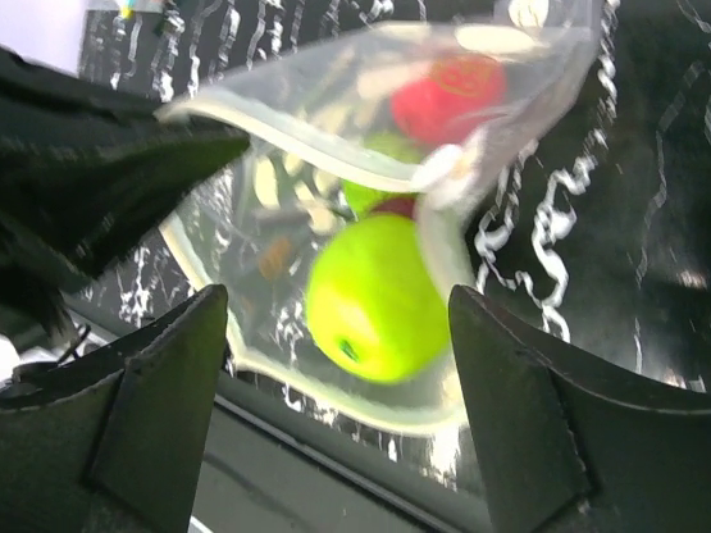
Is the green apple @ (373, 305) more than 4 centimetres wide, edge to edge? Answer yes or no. yes
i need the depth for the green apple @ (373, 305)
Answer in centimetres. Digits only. 22.2
